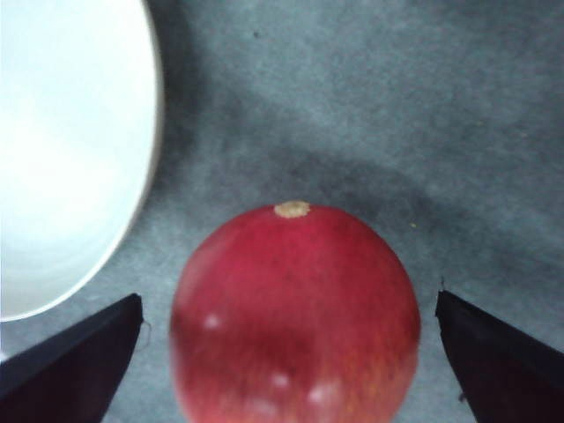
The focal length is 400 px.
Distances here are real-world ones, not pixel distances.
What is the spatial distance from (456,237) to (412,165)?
0.103 ft

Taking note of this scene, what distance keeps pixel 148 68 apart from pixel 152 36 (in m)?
0.01

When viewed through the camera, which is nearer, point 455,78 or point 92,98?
point 455,78

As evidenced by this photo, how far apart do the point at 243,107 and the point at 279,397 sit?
4.63 inches

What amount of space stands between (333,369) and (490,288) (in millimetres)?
88

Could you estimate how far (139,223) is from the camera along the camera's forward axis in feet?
0.61

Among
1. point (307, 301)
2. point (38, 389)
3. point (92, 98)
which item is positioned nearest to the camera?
point (38, 389)

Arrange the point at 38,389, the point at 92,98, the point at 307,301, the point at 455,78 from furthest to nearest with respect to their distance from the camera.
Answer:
the point at 92,98, the point at 455,78, the point at 307,301, the point at 38,389

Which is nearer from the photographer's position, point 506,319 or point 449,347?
point 449,347

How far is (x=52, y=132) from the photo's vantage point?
192 mm

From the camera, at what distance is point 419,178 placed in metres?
0.15

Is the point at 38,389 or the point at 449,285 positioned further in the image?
the point at 449,285

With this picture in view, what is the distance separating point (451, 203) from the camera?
14.8 centimetres

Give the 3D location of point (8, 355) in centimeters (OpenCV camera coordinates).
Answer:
(-15.5, 8.0, 22.0)

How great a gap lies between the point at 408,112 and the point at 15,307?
0.19 meters

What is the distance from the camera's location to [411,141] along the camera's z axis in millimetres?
150

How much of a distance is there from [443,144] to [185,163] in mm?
107

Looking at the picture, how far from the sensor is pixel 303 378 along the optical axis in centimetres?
8.6

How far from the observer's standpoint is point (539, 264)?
142mm

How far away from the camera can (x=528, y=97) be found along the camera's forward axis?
0.14 m

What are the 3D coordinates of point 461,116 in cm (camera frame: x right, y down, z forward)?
(6.2, -3.4, 14.4)

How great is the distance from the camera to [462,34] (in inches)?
5.58

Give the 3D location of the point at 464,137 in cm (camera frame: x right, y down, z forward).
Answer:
(6.3, -2.7, 14.5)
